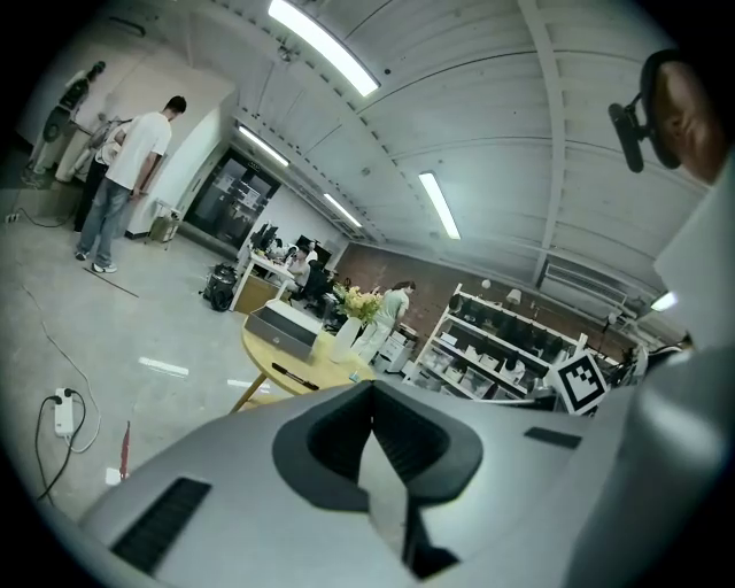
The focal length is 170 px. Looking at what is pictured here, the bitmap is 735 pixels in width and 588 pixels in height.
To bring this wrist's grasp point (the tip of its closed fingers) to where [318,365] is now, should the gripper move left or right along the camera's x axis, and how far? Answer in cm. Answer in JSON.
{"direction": "left", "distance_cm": 18.0}

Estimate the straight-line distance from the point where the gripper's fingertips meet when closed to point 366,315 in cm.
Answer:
57.0

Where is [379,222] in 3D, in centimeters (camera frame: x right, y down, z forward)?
(30.1, -190.8, 432.7)

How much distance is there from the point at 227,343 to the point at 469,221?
3.525m

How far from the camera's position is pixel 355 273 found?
5.281m

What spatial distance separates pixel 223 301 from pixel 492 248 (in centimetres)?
417.2

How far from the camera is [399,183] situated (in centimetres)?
240.8

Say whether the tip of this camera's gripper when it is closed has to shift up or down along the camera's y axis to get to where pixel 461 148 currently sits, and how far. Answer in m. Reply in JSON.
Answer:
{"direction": "up", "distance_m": 1.640}

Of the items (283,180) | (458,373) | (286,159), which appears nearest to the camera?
(458,373)

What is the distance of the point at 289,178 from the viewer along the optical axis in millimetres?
3828

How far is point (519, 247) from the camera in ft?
7.068

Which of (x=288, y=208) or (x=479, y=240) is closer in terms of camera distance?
(x=479, y=240)

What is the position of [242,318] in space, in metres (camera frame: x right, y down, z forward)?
(-1.554, 0.294, 1.877)

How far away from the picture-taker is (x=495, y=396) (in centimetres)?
173.9

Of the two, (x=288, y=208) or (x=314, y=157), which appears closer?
(x=314, y=157)

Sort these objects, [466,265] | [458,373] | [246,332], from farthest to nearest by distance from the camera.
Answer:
[466,265] → [458,373] → [246,332]

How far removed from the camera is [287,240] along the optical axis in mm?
4355

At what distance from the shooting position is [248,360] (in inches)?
51.47

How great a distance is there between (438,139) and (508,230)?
5.289 ft

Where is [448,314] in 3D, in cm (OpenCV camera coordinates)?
(131.6, 31.2, 268.3)

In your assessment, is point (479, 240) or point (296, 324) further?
point (479, 240)

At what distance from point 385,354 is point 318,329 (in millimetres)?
2627

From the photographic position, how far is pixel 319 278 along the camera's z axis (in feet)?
10.514

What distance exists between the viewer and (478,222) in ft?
7.632

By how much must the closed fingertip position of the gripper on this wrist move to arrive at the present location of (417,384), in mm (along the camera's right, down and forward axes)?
(793, 1394, 2470)

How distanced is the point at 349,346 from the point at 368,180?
3217mm

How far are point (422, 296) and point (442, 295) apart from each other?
17.92 inches
